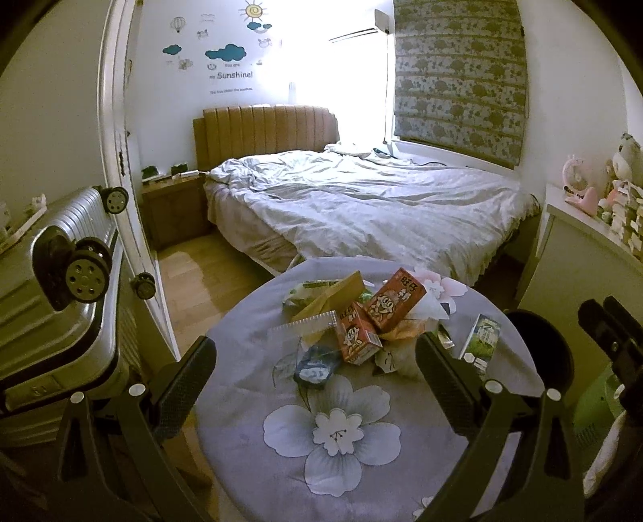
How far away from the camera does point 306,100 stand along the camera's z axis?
91.11 inches

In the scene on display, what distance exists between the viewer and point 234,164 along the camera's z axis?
186.7 centimetres

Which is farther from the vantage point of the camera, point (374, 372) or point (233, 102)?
point (233, 102)

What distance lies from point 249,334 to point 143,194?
1.772m

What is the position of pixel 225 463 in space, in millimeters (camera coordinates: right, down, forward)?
(-106, 227, 206)

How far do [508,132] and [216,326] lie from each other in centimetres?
207.3

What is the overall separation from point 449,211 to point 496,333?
97.2 centimetres

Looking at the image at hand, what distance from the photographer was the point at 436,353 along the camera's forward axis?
8.8 cm

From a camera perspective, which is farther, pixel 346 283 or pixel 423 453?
pixel 346 283

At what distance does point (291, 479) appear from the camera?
0.198m

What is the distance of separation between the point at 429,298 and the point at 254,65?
2.634 m

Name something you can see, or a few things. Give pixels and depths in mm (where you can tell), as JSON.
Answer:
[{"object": "dark blue wrapper", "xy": [314, 368], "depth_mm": 315}, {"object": "brown striped headboard", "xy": [265, 129], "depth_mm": 2114}, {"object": "bed", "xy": [362, 201]}, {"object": "round table", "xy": [241, 402], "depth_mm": 281}]

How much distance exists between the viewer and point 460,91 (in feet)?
4.368

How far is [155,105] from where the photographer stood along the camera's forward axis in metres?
1.455

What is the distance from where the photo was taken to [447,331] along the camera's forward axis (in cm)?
37.7

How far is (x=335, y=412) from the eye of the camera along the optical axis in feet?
0.908

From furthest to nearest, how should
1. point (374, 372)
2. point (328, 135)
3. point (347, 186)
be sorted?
point (328, 135)
point (347, 186)
point (374, 372)

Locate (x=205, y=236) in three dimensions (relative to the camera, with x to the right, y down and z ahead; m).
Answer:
(-0.929, -0.265, 1.910)
